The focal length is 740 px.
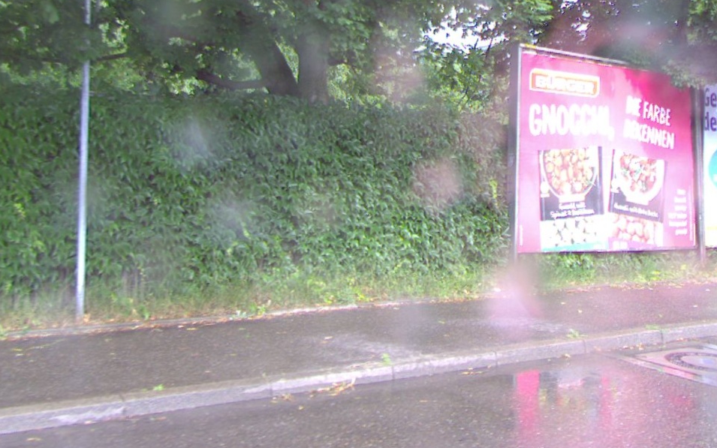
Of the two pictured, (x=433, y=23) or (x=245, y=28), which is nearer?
(x=245, y=28)

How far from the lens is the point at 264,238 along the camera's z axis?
323 inches

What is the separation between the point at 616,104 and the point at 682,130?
4.88 ft

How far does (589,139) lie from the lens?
1052 cm

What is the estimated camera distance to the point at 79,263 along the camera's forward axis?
697 cm

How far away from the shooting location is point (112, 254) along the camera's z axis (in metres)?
7.34

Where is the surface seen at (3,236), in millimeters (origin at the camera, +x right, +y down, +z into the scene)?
(-3262, 102, 6742)

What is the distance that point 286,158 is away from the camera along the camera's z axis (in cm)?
834

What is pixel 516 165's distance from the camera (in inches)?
386

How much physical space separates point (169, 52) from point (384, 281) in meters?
3.38

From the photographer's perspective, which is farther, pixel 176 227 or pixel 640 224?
pixel 640 224

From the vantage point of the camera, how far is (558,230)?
10212 millimetres

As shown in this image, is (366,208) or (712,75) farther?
(712,75)

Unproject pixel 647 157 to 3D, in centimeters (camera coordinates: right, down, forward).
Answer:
(433, -96, 1116)

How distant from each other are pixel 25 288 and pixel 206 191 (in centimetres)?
197

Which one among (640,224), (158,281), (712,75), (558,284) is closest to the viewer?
(158,281)

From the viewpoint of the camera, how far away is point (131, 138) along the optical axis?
23.8 ft

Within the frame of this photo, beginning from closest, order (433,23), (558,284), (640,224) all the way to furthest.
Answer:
(558,284) → (640,224) → (433,23)

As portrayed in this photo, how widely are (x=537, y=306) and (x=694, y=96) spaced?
4431mm

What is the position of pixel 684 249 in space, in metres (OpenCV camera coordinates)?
(5.02, 0.37, 11.58)

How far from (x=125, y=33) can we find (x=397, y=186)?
11.8 feet

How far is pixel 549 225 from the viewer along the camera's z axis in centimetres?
1014

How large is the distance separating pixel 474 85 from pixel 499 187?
196 centimetres
